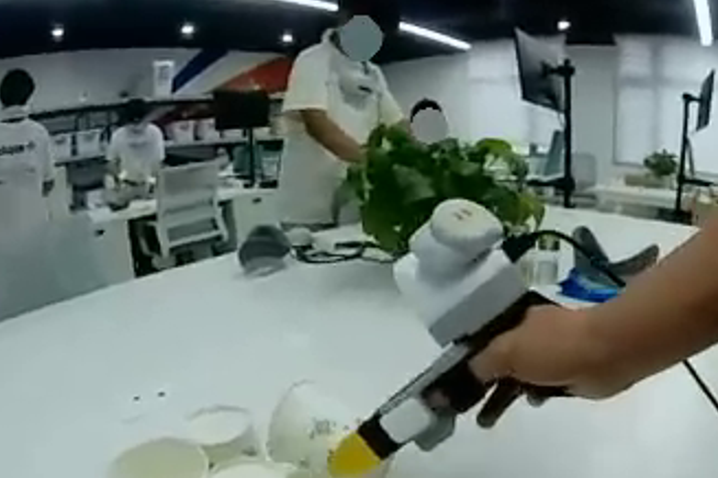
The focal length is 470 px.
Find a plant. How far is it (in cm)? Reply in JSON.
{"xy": [402, 176], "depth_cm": 76.5}
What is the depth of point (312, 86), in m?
1.367
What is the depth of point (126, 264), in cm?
237.3
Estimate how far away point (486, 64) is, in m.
5.716
